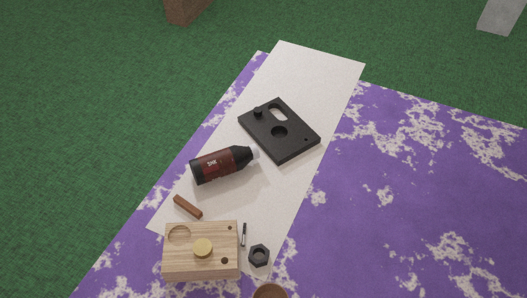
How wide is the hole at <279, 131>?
35 mm.

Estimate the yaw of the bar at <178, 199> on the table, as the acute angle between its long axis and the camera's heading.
53 degrees.

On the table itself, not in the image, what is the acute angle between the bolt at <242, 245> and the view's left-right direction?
87 degrees.

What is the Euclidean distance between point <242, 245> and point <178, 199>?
144 mm.

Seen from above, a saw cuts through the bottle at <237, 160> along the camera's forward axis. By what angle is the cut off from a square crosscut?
25 degrees.

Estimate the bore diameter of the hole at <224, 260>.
12 mm.

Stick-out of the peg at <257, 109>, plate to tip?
14 mm.

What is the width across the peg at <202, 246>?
30 mm.

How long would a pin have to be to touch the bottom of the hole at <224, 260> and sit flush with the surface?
20 mm.

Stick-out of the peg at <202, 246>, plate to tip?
12 mm.

